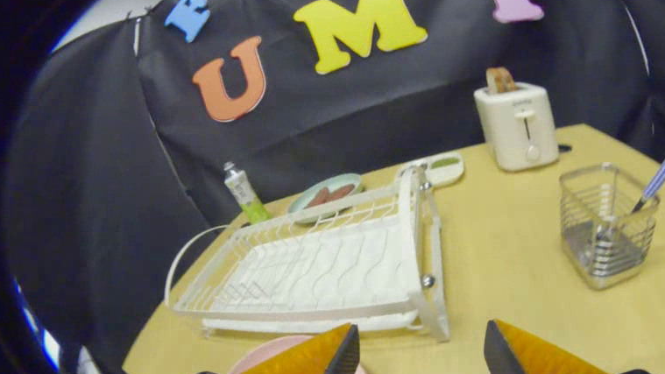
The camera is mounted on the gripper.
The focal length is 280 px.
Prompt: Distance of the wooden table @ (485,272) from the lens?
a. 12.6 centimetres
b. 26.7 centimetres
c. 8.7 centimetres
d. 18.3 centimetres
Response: b

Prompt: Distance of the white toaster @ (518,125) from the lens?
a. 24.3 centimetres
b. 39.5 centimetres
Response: b

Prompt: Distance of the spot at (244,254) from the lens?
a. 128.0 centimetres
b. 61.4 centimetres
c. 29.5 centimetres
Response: b

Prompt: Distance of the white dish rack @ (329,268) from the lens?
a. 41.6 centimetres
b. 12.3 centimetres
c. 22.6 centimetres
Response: a

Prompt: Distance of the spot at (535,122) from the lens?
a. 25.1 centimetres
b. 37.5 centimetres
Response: b

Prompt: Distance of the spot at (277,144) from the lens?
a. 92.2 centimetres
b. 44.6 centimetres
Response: a

